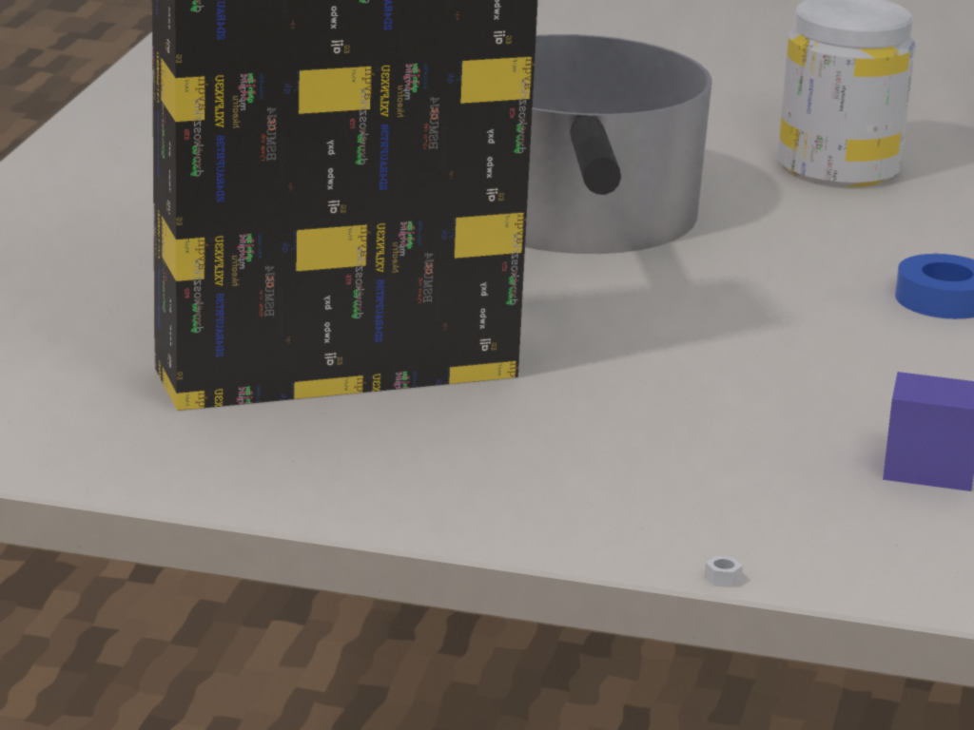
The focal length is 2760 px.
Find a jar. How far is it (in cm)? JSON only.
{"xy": [847, 92], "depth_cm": 187.8}
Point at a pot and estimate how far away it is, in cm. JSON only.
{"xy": [635, 139], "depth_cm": 175.0}
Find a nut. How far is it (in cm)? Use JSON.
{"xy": [723, 571], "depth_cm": 137.2}
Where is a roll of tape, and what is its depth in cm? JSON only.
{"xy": [937, 285], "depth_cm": 170.3}
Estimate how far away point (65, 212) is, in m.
1.805
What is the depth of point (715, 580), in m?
1.375
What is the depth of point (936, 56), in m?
2.197
